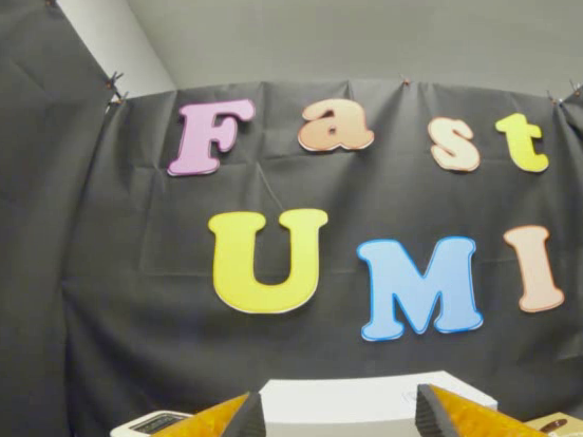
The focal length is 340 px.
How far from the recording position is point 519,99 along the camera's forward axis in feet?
3.800

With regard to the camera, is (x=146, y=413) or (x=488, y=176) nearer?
(x=146, y=413)

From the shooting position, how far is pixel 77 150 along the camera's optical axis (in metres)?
1.049

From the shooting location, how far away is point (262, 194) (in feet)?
3.449

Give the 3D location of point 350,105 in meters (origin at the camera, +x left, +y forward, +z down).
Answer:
(-0.208, 1.181, -0.483)

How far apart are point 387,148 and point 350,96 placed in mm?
313

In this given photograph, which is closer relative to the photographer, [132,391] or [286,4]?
[132,391]

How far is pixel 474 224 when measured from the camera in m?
0.947

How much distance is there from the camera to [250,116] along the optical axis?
120.9cm

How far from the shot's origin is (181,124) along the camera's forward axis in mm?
1224

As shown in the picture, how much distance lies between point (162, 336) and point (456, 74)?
2.716 meters

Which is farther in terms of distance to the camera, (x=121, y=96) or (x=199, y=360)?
(x=121, y=96)

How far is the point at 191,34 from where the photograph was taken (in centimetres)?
225.2

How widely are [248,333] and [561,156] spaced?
4.362 ft

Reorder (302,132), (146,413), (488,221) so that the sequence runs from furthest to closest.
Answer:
(302,132) → (488,221) → (146,413)

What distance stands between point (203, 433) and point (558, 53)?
290.1 cm

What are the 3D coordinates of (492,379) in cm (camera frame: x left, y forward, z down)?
(-55.2, 71.9, 51.1)

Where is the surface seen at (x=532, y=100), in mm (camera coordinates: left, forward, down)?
(-1053, 1144, -630)

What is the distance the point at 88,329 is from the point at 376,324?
2.878 ft

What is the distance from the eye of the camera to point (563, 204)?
915 millimetres

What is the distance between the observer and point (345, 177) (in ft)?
3.451

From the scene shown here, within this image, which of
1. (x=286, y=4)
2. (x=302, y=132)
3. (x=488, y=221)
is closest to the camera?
(x=488, y=221)

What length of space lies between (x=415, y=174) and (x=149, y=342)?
1.012 meters
